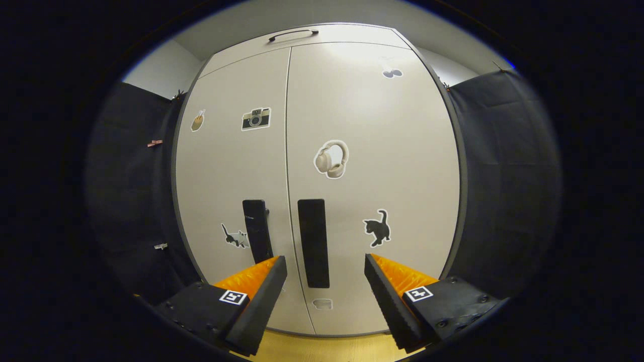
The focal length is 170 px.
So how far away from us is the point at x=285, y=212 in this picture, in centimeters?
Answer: 21
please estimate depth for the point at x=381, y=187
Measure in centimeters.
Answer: 20
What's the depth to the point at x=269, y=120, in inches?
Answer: 8
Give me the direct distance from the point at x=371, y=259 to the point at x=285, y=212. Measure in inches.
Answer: 5
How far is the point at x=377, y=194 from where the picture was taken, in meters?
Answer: 0.20
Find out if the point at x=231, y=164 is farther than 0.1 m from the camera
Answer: yes
